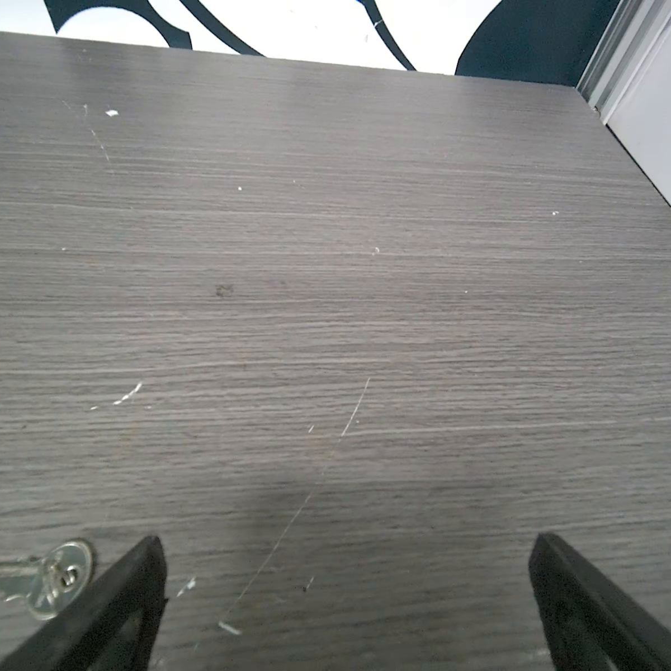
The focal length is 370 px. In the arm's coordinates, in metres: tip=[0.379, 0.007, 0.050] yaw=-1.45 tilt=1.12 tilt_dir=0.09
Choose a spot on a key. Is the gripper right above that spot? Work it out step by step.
Key: pixel (50, 579)
Spot straight below the gripper: (340, 577)
Offset right in the picture ≈ -0.091 m
Offset up in the picture ≈ -0.001 m
Picture right, in the arm's axes = (cos(yaw), sin(yaw)) = (cos(-1.45), sin(-1.45)) = (0.121, -0.993)
Picture up, in the arm's axes = (-sin(yaw), cos(yaw)) = (0.993, 0.121)
Move = offset right · picture right + offset up · picture up = -0.091 · (0.121, -0.993) + (-0.001) · (0.993, 0.121) = (-0.012, 0.090) m
Goal = tip + move = (0.379, 0.007) + (-0.012, 0.090) = (0.367, 0.097) m
Distance to move = √((-0.012)² + 0.090²) = 0.091 m
Lined up (within 0.02 m)? 0.091 ≥ 0.02, so no
